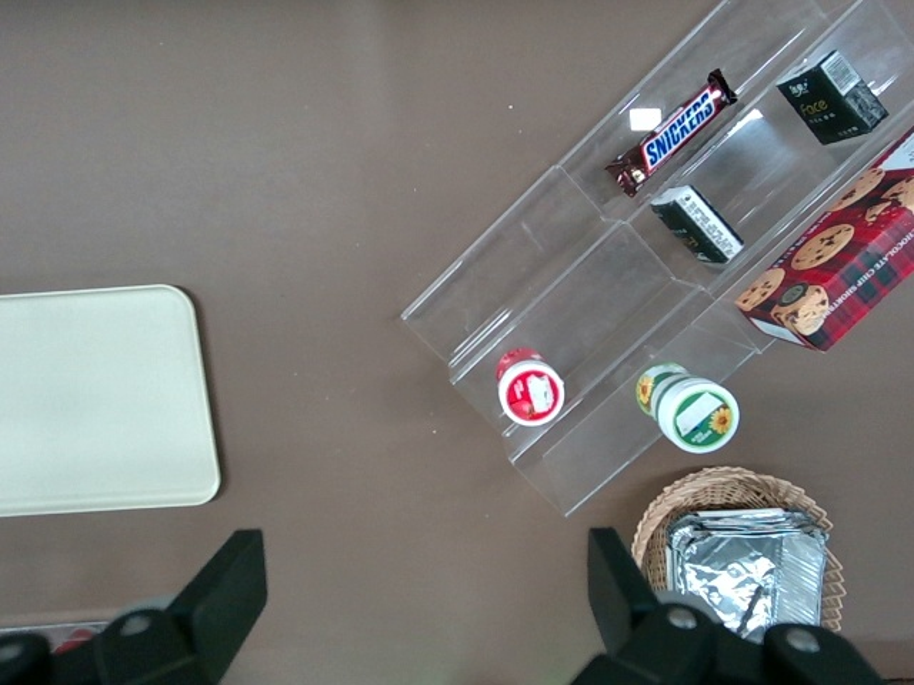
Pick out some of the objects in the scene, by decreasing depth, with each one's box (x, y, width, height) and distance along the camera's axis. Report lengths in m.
- round wicker basket: [633, 467, 212, 165], 0.631 m
- clear acrylic organizer: [403, 0, 511, 515], 0.607 m
- chocolate bar: [606, 70, 131, 127], 0.500 m
- chocolate bar: [650, 186, 94, 78], 0.460 m
- red white round container: [496, 348, 68, 79], 0.423 m
- white green-lidded container: [637, 364, 103, 90], 0.381 m

